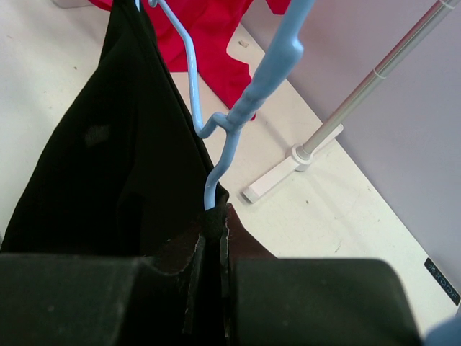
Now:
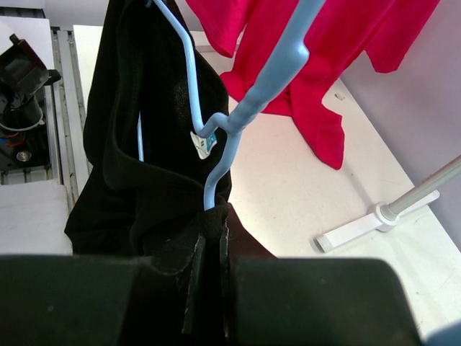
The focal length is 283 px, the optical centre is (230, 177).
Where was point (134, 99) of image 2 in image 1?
moved
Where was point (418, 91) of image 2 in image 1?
[314, 30]
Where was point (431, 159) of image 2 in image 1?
[332, 96]
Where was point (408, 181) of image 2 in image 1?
[316, 120]
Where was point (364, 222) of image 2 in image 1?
[283, 166]
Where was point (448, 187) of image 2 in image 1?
[349, 119]
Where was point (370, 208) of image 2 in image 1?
[287, 152]
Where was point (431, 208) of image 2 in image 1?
[338, 141]
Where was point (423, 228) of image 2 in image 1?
[333, 161]
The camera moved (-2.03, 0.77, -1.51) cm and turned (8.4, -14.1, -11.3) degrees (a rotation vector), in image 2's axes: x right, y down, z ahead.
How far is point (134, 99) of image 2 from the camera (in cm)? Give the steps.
Match in image 1: it moved, so can't triangulate
Depth by eye ≈ 18.9 cm
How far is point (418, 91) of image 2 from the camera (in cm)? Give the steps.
Match in image 1: (314, 30)
Lens distortion: small
Corrected for the turn = (314, 30) rotated by (-8.4, 14.1, 11.3) degrees = (415, 92)
Parallax in x = 415 - 418 = -3 px, too small to triangulate
Depth by eye ≈ 65.5 cm
